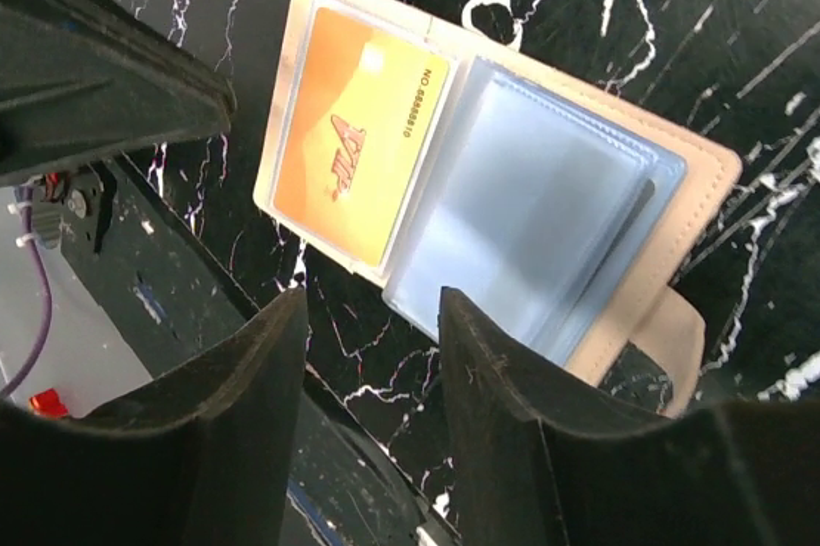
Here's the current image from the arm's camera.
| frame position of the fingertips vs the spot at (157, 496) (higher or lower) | higher |
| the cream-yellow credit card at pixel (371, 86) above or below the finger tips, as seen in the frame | above |
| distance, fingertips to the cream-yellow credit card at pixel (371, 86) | 9 centimeters |
